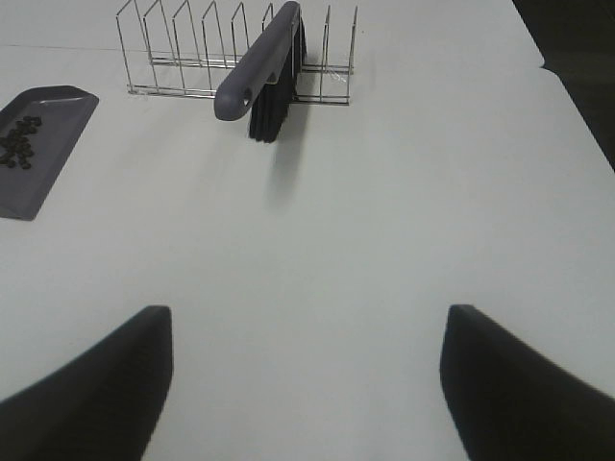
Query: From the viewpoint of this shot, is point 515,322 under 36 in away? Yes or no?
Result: yes
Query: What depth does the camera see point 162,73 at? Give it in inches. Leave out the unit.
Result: 26.9
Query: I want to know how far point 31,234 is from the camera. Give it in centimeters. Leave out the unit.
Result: 46.7
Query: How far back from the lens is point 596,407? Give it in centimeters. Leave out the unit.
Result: 7.5
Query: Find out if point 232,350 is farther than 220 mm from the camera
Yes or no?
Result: yes
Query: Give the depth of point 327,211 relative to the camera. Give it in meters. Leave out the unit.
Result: 0.492
